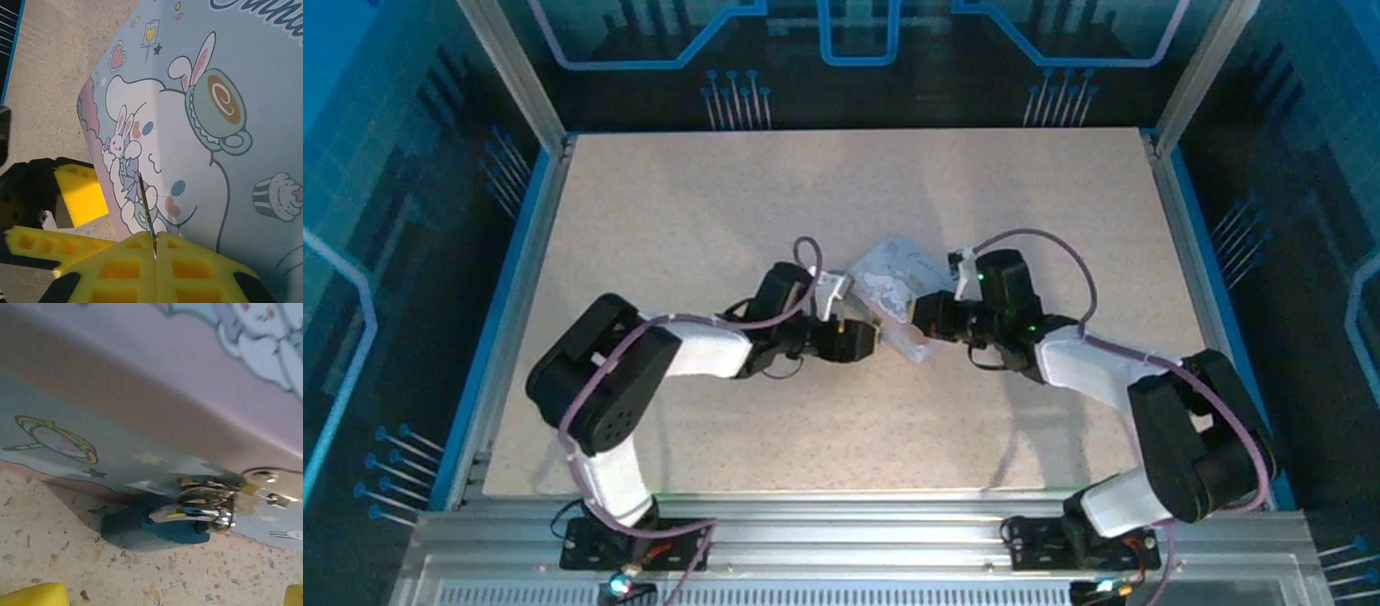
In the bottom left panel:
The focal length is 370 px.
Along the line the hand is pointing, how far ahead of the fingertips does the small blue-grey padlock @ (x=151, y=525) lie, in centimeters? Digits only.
1.3
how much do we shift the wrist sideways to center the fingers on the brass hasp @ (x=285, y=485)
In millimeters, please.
right 23
